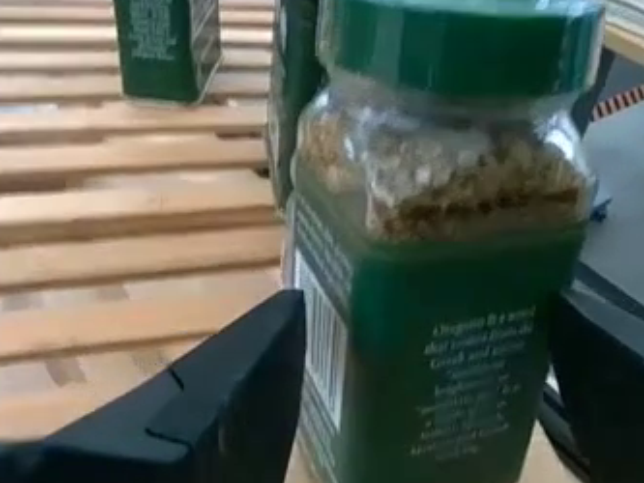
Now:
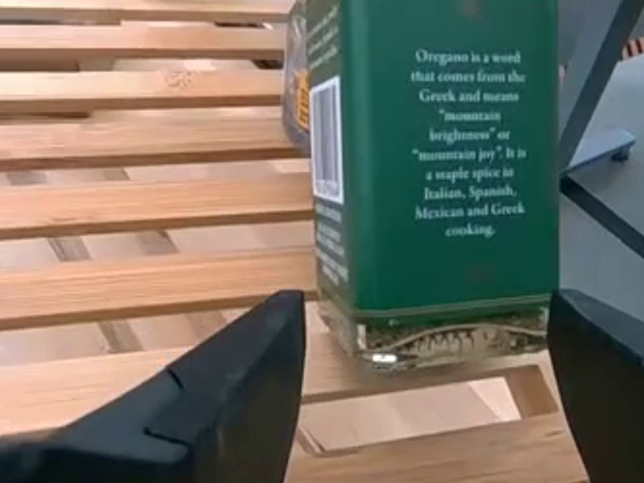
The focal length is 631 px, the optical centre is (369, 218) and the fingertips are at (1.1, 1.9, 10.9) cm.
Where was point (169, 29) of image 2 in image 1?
[148, 145]
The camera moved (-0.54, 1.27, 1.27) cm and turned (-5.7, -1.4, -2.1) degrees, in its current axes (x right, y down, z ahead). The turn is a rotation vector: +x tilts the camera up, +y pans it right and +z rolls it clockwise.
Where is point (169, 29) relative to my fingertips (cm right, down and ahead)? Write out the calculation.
Same point in image 1: (148, 145)
Lens distortion: small
With the camera's turn undone = (148, 145) rotated by (5.7, 1.4, 2.1) degrees = (166, 73)
Disparity in y = 73 - 29 = 44 px
Pixels from centre = 73 - 218 = -145 px
Depth = (focal length * move down - pixels from centre * move ahead) / disparity = (631 * 1.27 - (-145) * 1.27) / 44 = (801.37 - (-184.15)) / 44 = 985.52 / 44 = 22.4 cm
Right of the camera = (x - centre x) * depth / focal length = (169 - 369) * 22.4 / 631 = -7.1 cm
Down from the camera = (y - centre y) * depth / focal length = (29 - 218) * 22.4 / 631 = -6.7 cm
From the fingertips = (right, down, depth) - fingertips = (-7.1, -6.7, 22.4) - (1.1, 1.9, 10.9) = (-8.2, -8.6, 11.5) cm
Between the fingers? no
